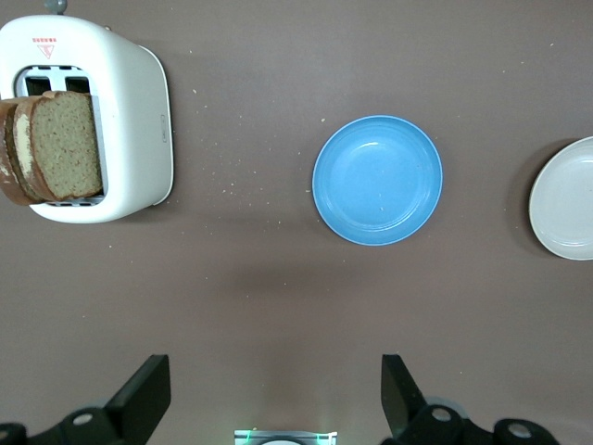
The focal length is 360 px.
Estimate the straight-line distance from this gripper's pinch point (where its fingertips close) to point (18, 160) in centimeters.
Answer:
32.4

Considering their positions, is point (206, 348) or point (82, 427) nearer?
point (82, 427)

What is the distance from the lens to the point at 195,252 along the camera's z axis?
59.6 cm

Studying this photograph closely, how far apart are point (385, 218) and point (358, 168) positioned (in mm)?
92

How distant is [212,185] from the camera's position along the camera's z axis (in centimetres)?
56.8

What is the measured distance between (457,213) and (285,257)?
0.289 metres

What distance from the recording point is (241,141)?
1.811ft

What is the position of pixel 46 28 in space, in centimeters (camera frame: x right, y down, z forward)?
(-25.9, -20.3, 36.6)

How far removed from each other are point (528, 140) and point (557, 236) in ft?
0.545

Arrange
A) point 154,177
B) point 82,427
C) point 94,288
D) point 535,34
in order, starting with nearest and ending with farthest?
point 82,427
point 154,177
point 535,34
point 94,288

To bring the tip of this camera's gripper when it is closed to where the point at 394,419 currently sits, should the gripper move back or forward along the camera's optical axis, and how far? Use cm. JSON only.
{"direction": "back", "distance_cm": 3.5}

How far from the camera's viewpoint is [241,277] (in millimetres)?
607

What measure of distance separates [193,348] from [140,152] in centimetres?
37.0

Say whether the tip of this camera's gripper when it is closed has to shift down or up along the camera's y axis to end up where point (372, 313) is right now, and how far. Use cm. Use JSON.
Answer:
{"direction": "down", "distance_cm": 9.0}

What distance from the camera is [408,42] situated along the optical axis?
51.8 cm

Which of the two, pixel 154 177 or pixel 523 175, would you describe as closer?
pixel 154 177

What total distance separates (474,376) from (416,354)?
0.401ft

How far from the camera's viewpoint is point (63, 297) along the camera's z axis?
2.014ft

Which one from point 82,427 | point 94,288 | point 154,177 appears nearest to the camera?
point 82,427

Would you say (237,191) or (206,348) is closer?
(237,191)

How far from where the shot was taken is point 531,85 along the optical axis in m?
0.534

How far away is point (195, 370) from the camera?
25.65 inches

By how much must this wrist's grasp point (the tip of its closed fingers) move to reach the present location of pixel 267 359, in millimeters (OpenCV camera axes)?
(-48, 177, 482)

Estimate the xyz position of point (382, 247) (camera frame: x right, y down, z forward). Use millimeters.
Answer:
(137, 36, 596)

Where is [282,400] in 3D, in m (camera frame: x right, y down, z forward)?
(-0.033, 0.324, 0.668)

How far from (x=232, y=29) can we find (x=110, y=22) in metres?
0.174

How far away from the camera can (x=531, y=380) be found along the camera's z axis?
0.661 m
